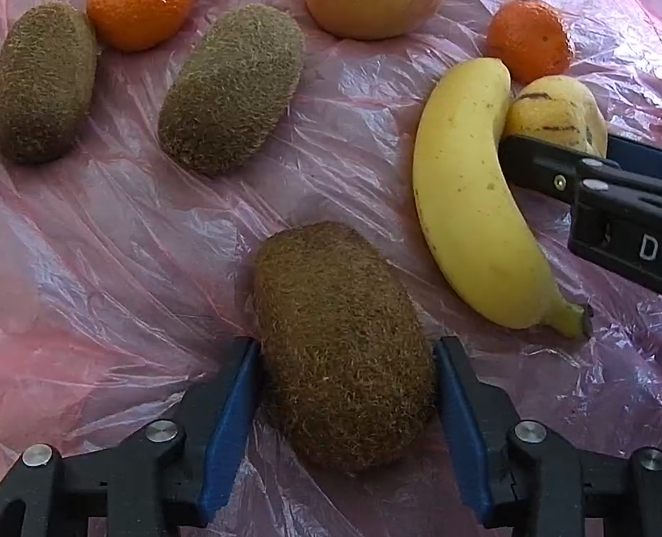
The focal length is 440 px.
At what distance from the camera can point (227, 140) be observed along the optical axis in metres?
0.12

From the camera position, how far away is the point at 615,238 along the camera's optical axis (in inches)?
3.48

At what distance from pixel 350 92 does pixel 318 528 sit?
14.8 centimetres

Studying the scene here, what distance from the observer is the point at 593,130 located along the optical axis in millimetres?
141

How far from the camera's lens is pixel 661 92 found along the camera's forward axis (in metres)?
0.21

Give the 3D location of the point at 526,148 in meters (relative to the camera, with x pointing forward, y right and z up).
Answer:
(0.139, 0.070, 0.042)

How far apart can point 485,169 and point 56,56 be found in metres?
0.15

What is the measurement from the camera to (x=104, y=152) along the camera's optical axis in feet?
0.42

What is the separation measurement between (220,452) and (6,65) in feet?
0.47

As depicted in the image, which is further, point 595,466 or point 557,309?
point 557,309

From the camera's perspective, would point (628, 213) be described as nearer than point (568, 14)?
Yes

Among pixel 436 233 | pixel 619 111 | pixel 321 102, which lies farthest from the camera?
pixel 619 111

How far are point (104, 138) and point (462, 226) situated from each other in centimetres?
12.3

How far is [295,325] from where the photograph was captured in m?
0.10

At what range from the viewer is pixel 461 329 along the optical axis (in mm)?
128

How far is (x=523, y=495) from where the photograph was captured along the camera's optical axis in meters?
0.07

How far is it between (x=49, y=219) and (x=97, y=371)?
0.171 feet

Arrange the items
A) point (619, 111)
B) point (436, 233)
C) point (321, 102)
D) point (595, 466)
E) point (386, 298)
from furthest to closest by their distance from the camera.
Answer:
point (619, 111) → point (321, 102) → point (436, 233) → point (386, 298) → point (595, 466)

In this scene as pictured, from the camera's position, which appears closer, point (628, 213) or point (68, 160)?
point (628, 213)

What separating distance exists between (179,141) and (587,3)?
0.29m

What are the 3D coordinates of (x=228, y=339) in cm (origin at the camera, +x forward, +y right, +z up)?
(11.3, -2.7, -1.9)

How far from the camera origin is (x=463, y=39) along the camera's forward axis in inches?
7.33

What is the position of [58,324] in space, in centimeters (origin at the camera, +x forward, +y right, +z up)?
(9.7, -7.1, -1.6)
